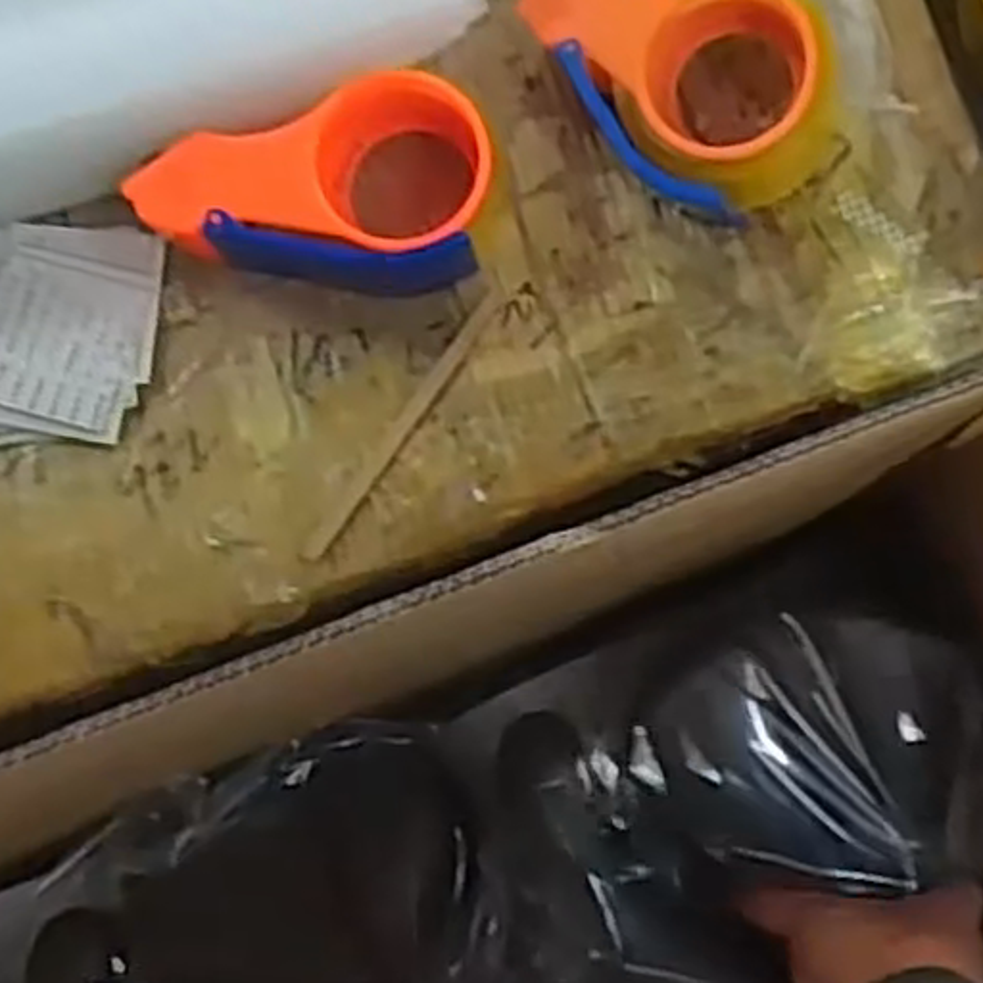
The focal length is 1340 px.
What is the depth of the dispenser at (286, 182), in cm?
58.8
